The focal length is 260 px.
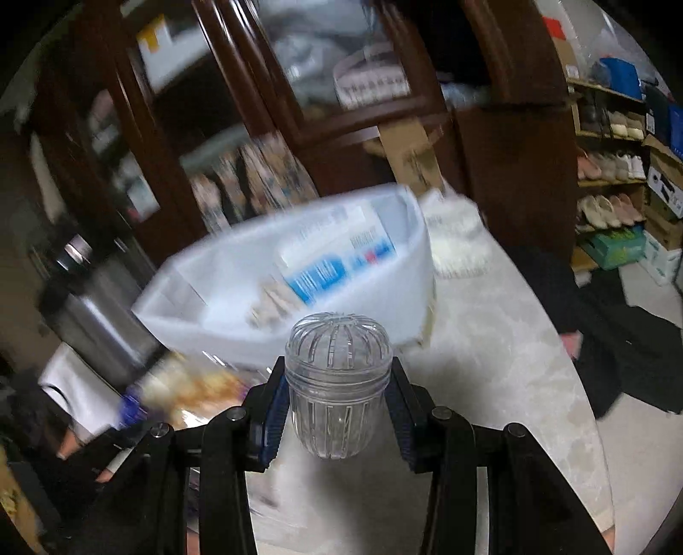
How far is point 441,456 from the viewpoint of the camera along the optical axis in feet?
0.198

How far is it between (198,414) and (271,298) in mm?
128

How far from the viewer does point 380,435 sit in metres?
0.172

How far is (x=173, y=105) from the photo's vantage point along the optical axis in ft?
1.573

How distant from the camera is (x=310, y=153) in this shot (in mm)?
560

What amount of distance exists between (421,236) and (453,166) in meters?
0.494

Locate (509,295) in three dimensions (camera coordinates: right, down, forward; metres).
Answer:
(0.169, -0.002, 0.219)

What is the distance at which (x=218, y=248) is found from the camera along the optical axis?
33.6cm

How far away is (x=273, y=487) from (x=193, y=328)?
0.495 ft

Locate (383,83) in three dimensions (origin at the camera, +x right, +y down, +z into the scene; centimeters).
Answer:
(10.3, -48.5, 44.4)

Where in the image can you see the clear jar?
[337, 384]

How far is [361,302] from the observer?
0.548 feet

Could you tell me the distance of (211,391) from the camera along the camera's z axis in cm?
21.2

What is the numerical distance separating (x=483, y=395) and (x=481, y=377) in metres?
0.016

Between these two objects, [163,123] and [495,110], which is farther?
[163,123]

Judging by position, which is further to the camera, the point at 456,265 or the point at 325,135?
the point at 325,135

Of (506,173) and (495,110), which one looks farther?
(506,173)

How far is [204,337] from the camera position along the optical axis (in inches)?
8.32
